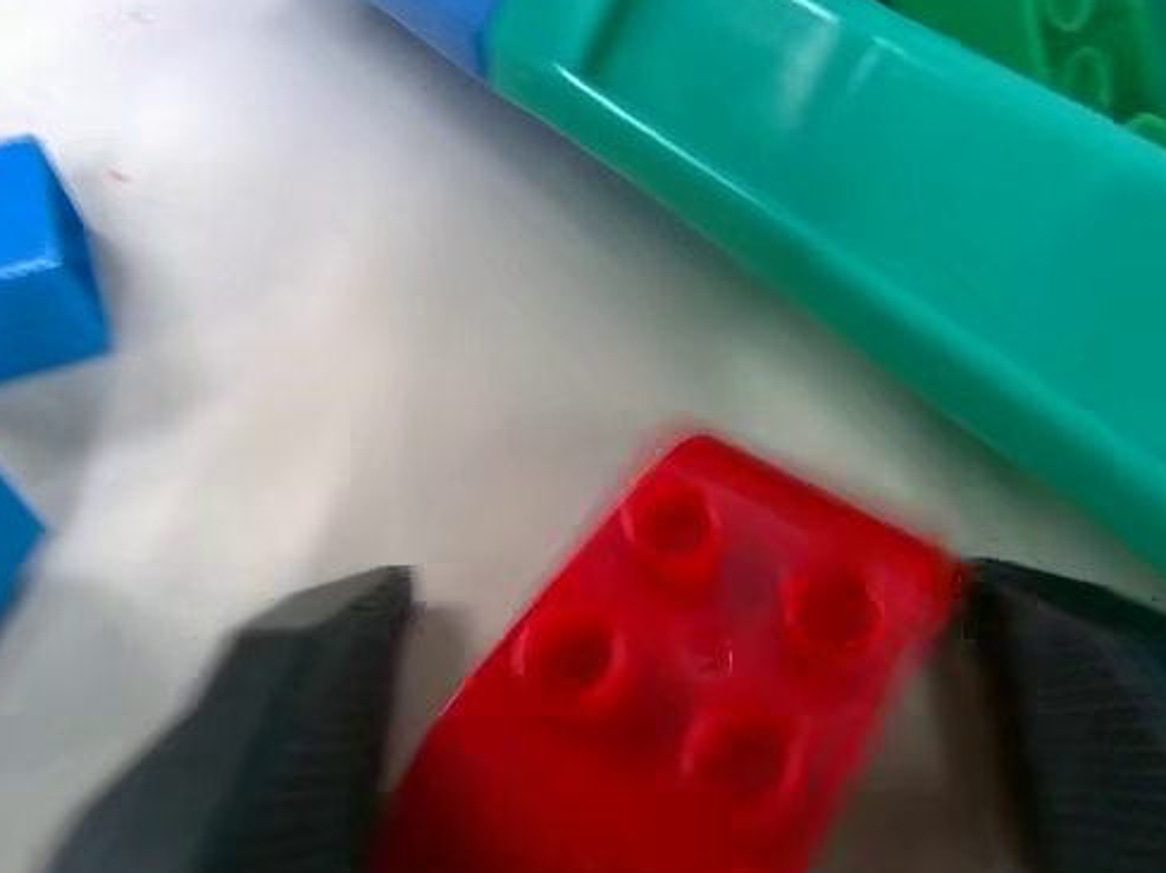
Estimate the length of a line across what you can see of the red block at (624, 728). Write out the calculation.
Actual size ≈ 3.2 cm
Endpoints: (489, 655), (822, 836)
Size in the image = √((822 − 489)² + (836 − 655)²) = 379 px
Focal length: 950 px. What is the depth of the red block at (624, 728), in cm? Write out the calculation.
Depth = focal length × actual size / size in the image = 950 × 3.2 / 379 = 8.0 cm
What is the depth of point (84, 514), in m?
0.110
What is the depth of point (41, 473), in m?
0.113
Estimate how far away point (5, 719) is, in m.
0.096
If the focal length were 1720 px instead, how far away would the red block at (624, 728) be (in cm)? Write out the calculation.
Depth = focal length × actual size / size in the image = 1720 × 3.2 / 379 = 14.5 cm
